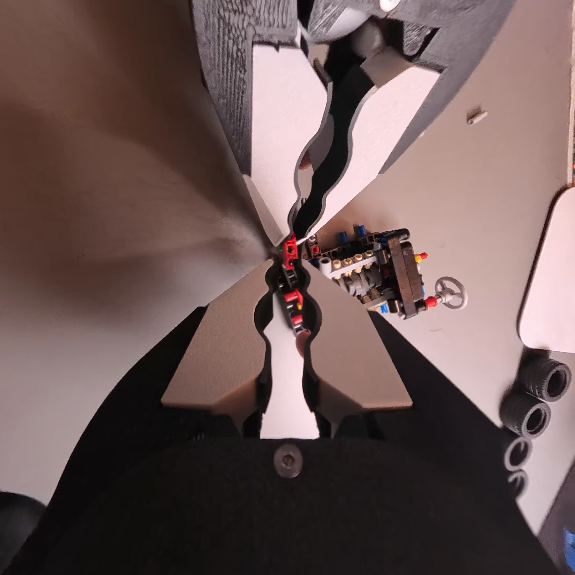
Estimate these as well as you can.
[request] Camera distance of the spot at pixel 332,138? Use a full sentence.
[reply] The camera sees the spot at pixel 332,138 at a depth of 12 cm.
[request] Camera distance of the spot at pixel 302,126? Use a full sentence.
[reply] The camera sees the spot at pixel 302,126 at a depth of 9 cm.
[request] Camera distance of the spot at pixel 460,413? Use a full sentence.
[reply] The camera sees the spot at pixel 460,413 at a depth of 6 cm.
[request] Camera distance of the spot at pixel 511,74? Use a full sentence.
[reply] The camera sees the spot at pixel 511,74 at a depth of 21 cm.
